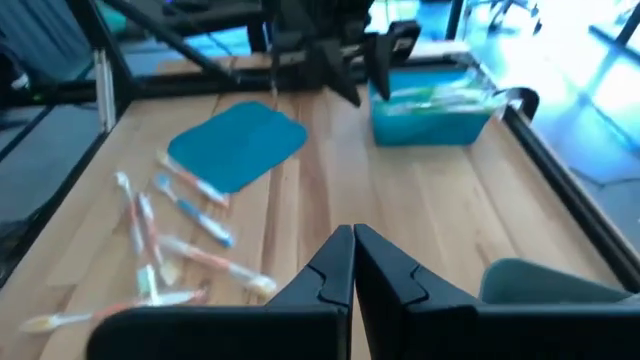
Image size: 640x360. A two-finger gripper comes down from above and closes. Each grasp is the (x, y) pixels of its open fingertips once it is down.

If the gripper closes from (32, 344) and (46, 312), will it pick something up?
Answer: Yes

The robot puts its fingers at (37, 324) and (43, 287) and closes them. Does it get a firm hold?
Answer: No

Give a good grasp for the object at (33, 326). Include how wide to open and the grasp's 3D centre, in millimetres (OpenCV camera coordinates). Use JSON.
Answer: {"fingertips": [[39, 343], [48, 311]], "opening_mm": 34, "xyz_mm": [-306, 160, 348]}

